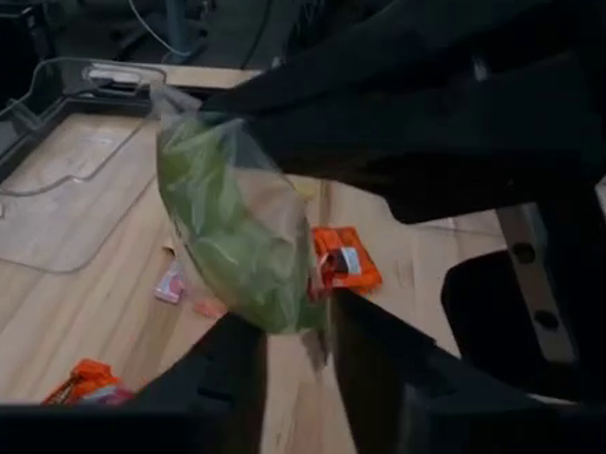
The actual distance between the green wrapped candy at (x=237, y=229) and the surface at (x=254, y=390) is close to 3cm.
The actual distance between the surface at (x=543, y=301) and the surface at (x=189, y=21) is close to 320cm.
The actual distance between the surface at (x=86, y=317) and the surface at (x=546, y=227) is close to 36cm.
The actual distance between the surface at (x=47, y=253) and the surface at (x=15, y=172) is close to 17cm.
